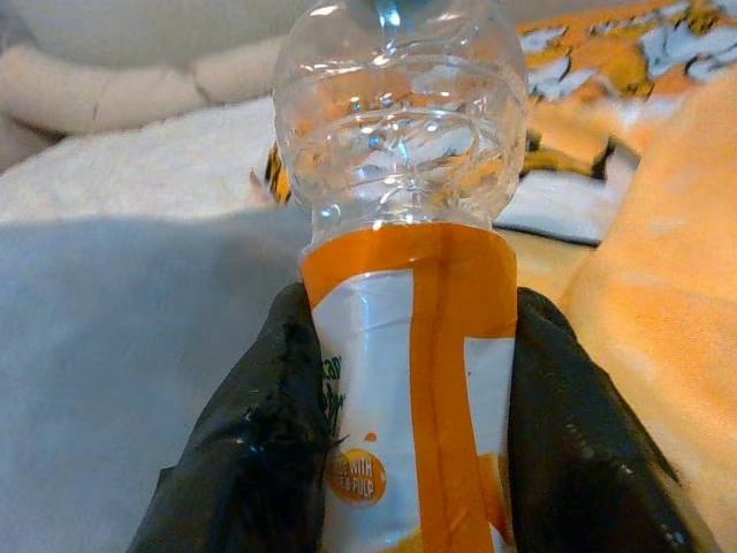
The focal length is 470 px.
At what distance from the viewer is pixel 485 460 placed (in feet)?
0.213

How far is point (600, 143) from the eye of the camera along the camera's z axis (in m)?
0.437

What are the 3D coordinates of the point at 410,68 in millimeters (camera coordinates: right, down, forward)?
(8, -41, 93)

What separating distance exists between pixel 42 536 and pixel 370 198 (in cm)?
11.7

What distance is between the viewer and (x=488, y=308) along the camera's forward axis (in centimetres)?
7.3

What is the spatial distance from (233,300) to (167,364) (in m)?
0.031

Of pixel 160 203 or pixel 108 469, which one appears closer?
pixel 108 469

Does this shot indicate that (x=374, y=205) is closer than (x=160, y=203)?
Yes

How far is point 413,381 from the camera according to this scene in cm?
6.7

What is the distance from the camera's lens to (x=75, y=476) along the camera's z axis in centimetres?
12.0

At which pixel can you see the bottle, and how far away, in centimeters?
[403,300], 7.1 centimeters

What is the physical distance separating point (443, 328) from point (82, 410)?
0.370 feet

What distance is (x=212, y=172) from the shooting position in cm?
68.6

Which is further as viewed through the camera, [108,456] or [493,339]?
[108,456]

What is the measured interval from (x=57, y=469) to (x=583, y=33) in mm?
918

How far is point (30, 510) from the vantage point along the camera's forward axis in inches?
4.63

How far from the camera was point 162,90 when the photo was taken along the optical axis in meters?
1.000

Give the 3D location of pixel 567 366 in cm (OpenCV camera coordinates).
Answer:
(2.8, 1.3, 6.4)
